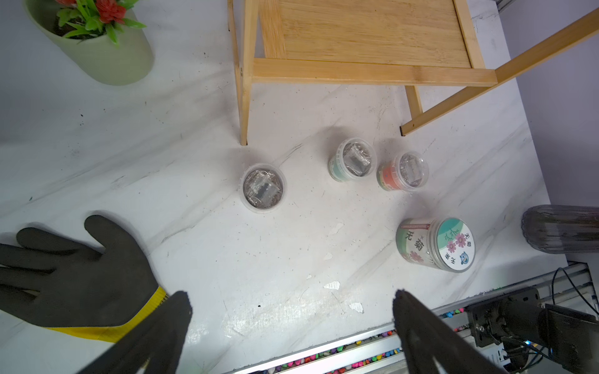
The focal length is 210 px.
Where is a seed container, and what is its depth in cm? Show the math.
Pixel: (436, 244)
Edges: (430, 267), (441, 218)
Apparent span = √((441 - 430)² + (267 - 218)²) = 50 px
Physical span ≈ 7.8 cm
Distance from the camera = focal length · physical span / apparent span = 210 · 7.8 / 50 = 32.8 cm
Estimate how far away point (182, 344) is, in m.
0.09
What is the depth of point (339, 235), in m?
0.38
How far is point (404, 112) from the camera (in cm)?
46.9
